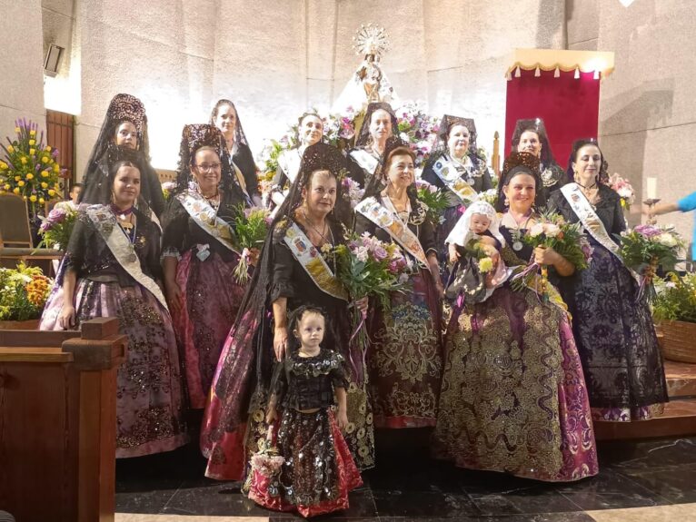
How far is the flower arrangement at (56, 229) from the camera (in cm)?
361.1
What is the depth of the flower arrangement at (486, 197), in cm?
399.3
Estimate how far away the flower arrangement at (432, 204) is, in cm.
412.1
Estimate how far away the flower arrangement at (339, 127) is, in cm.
516.0
